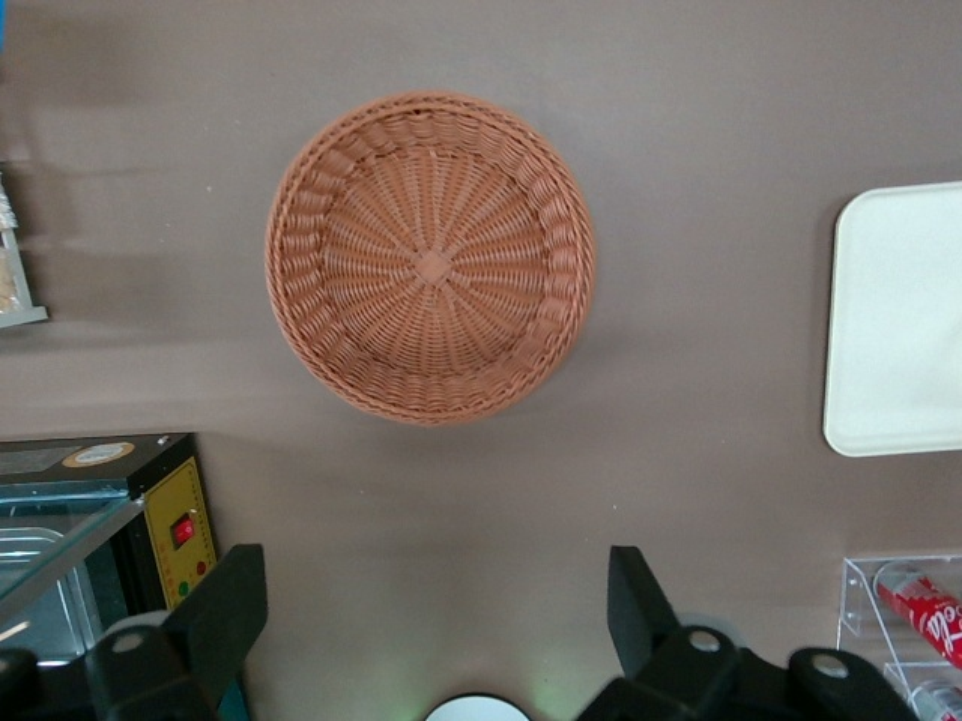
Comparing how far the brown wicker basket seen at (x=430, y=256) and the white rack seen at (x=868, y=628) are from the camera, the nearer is the brown wicker basket.
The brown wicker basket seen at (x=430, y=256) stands 5.5 centimeters high.
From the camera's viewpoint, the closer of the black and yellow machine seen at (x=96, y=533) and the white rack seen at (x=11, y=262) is the black and yellow machine.
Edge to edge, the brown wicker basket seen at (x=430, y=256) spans 29.0 centimeters.
